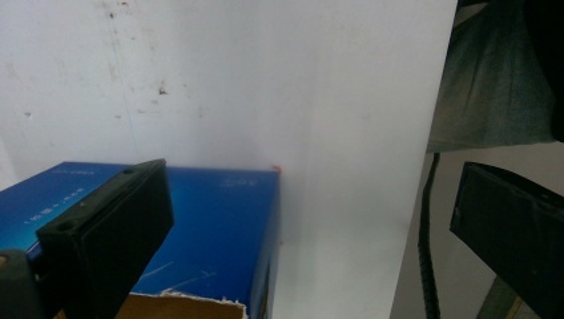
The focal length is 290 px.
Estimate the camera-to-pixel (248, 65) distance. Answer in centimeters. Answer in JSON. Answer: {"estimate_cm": 26.2}
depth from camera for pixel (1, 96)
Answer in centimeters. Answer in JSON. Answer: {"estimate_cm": 29.7}
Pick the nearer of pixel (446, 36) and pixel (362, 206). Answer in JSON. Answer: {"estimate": "pixel (446, 36)"}
